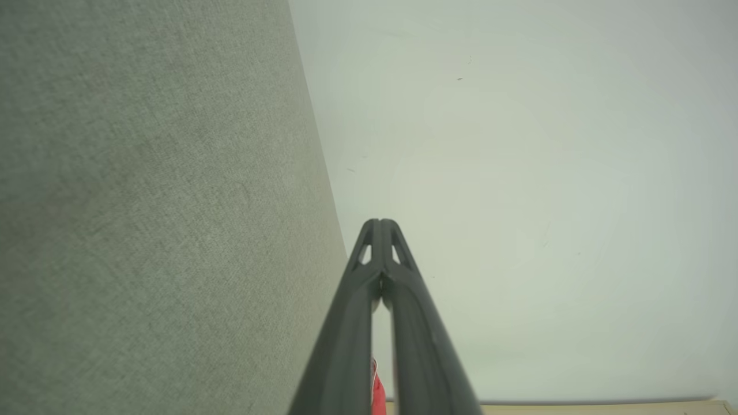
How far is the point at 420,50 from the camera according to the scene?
49.0 centimetres

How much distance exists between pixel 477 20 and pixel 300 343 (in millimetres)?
559

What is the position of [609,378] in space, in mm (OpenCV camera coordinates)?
(821, 550, 913)

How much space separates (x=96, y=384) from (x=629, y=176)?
2.559 ft

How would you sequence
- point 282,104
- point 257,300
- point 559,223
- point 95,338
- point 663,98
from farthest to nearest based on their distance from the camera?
point 559,223 → point 663,98 → point 282,104 → point 257,300 → point 95,338

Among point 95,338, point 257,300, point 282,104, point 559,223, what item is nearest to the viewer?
point 95,338

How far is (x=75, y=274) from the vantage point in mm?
106

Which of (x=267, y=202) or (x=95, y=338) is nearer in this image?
(x=95, y=338)

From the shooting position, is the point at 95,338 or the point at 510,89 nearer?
the point at 95,338

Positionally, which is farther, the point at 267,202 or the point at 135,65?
the point at 267,202

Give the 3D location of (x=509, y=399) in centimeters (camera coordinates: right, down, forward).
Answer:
(51.2, 66.3, 100.1)

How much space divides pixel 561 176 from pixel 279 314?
0.591 m

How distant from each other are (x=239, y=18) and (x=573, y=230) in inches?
28.75

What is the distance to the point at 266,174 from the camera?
25.2 centimetres

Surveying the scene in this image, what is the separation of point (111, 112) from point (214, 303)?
0.121 m

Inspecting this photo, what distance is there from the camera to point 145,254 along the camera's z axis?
5.33 inches

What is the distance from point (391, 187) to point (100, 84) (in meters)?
0.548

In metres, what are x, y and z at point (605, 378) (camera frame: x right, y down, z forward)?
(0.805, 0.547, 0.913)

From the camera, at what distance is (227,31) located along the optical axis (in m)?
0.201

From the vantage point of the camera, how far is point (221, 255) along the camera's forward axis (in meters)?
0.188

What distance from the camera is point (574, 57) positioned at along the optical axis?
0.438 m

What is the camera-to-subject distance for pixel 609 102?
466 mm

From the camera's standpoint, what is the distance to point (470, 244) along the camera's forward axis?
662mm
